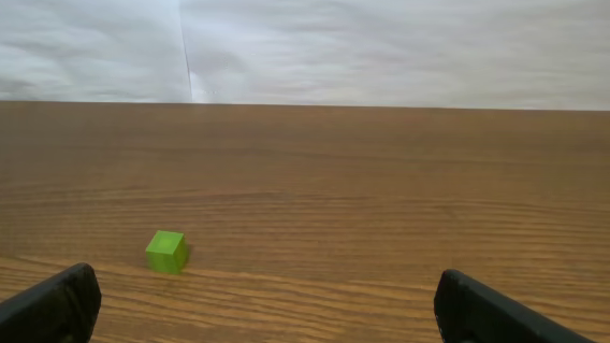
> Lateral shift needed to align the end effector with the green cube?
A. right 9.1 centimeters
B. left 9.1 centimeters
B
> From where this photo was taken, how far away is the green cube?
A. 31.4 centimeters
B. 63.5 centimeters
A
